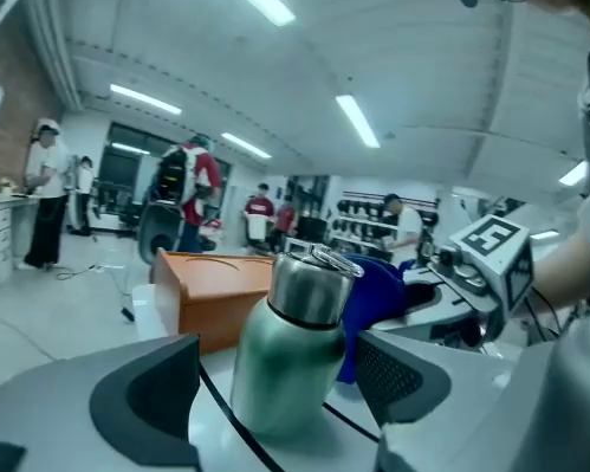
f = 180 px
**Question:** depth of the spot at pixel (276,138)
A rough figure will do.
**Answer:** Maybe 391 centimetres.

